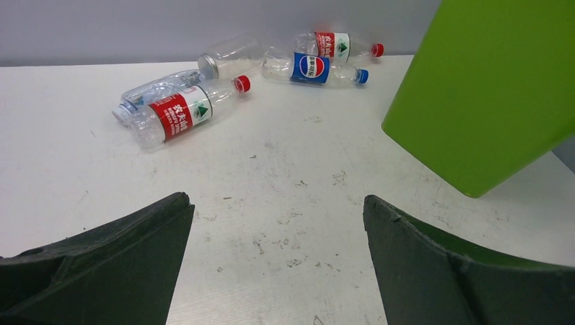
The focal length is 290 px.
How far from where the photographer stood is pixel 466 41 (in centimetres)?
40.1

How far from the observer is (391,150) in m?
0.57

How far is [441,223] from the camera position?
486 millimetres

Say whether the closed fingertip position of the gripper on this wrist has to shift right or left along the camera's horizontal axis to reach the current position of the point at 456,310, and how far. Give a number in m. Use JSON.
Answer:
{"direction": "right", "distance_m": 0.045}

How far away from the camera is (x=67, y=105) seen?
514 mm

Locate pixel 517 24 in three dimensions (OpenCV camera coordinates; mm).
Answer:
(280, -172, 351)

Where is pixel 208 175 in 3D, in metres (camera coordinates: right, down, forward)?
(-0.125, 0.014, 0.474)

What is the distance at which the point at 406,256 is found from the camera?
0.10 meters

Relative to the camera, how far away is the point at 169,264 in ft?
0.40

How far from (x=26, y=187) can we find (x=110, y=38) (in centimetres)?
31.8

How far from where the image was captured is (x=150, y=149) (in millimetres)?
486

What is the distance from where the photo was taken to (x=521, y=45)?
1.174 feet

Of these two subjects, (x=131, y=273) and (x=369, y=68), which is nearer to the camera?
(x=131, y=273)

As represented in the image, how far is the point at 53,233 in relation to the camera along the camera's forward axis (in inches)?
15.11

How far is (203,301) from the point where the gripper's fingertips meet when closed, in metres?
0.28

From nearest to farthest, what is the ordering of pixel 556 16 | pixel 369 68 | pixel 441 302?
pixel 441 302 < pixel 556 16 < pixel 369 68

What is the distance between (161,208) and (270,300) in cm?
30.5

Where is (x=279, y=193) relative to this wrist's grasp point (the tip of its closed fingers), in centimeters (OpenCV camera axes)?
(-0.6, 2.7, 32.5)

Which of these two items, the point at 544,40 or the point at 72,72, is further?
the point at 72,72

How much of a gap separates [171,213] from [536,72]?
17.75 inches

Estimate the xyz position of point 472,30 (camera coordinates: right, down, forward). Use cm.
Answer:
(25.0, -18.3, 38.9)

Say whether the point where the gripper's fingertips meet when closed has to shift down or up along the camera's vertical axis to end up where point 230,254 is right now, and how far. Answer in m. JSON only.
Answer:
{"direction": "down", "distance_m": 0.105}

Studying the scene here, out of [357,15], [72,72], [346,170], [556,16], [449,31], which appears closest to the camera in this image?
[556,16]

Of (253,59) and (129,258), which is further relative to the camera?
(253,59)

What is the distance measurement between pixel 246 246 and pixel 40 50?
0.54 meters

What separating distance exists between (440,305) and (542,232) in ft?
1.96

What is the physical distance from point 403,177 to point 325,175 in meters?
0.15
